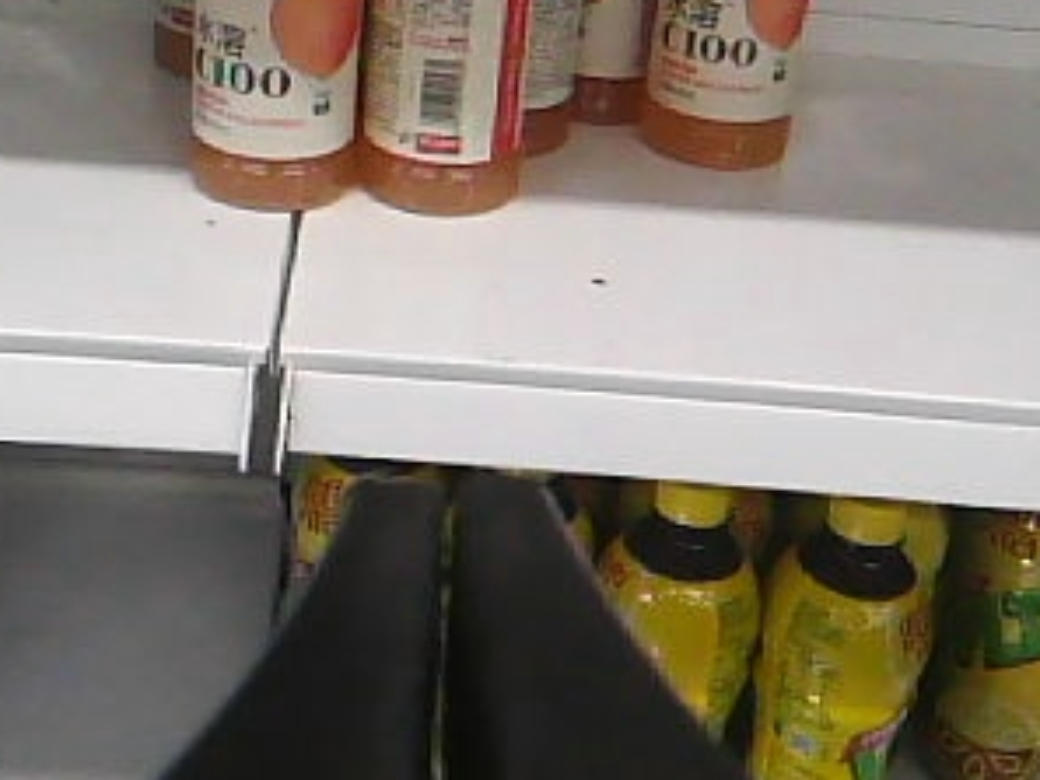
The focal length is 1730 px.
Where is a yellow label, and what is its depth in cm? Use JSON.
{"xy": [838, 673], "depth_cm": 68.3}
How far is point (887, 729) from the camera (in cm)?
70.0
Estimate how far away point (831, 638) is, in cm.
68.0
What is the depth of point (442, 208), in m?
0.662
